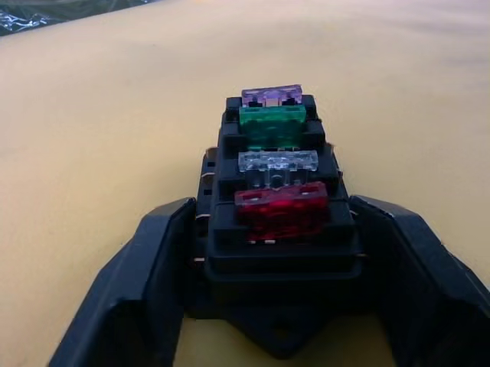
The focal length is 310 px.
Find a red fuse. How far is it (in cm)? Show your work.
Position in the image: (288, 212)
Opposite edges: (238, 217), (327, 206)
Size in pixels = sqrt((327 - 238)^2 + (217 - 206)^2) = 90 px
True size ≈ 2.2 cm
Depth = focal length * true size / size in pixels = 310 * 2.2 / 90 = 7.6 cm
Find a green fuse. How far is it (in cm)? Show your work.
Position in the image: (274, 126)
Opposite edges: (240, 128), (303, 126)
Size in pixels = sqrt((303 - 240)^2 + (128 - 126)^2) = 63 px
True size ≈ 2.1 cm
Depth = focal length * true size / size in pixels = 310 * 2.1 / 63 = 10.3 cm
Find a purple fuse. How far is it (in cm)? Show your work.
Position in the image: (272, 95)
Opposite edges: (242, 99), (301, 93)
Size in pixels = sqrt((301 - 242)^2 + (99 - 93)^2) = 59 px
True size ≈ 2.2 cm
Depth = focal length * true size / size in pixels = 310 * 2.2 / 59 = 11.6 cm
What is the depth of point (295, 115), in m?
0.102
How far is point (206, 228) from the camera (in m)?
0.089
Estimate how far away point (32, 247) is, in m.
0.099
